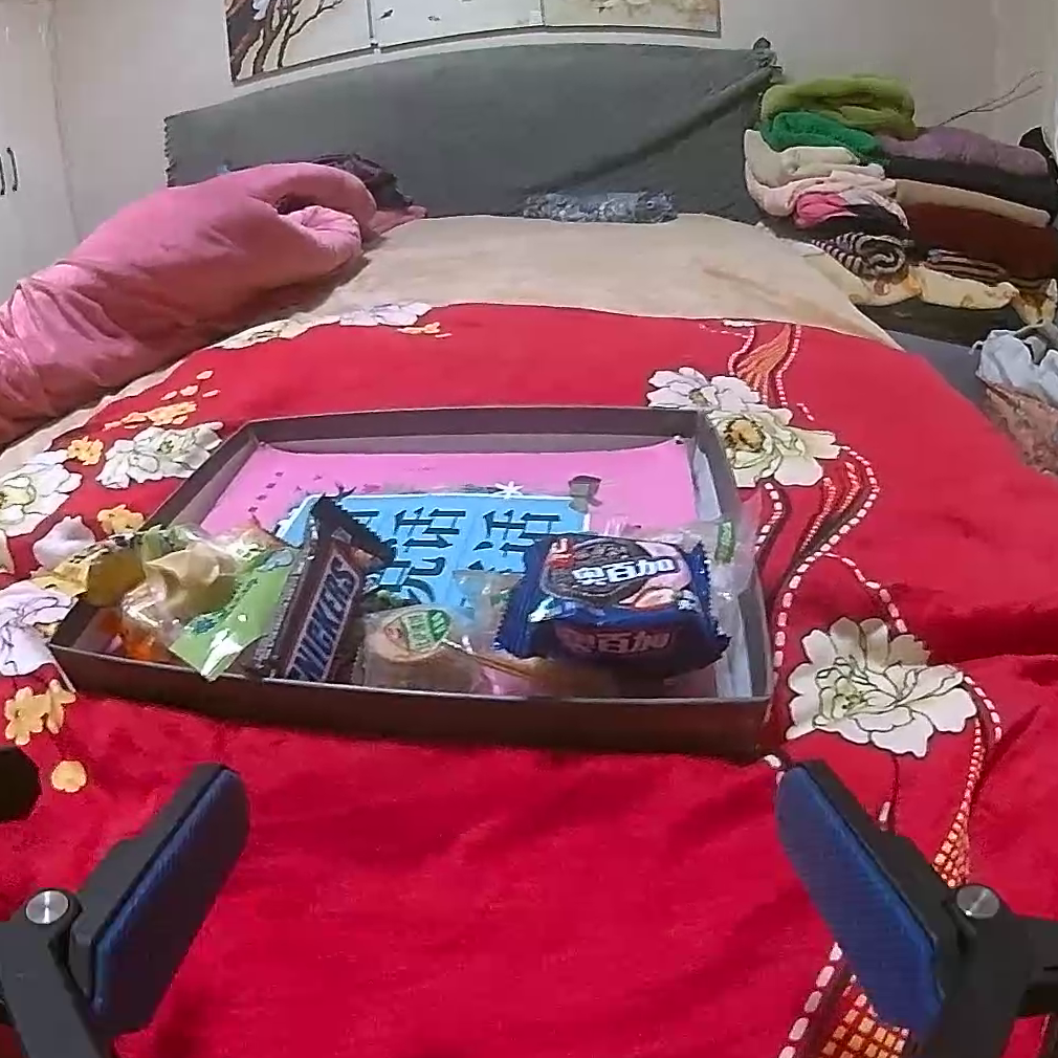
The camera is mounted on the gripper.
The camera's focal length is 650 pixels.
Which one's nearer, the Oreo packet at <596, 601> or the green packet at <229, 631>?
A) the Oreo packet B) the green packet
A
I need the width of the Oreo packet at <596, 601>.
A) 64 millimeters B) 134 millimeters
A
Find the distance between the pink duvet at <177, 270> and the camera.
A) 400 millimeters B) 691 millimeters C) 231 millimeters D) 134 millimeters
B
Could you tell me how far apart the pink duvet at <177, 270> and the green packet at <229, 631> really are?
A) 1039 millimeters B) 2210 millimeters C) 1515 millimeters D) 712 millimeters
D
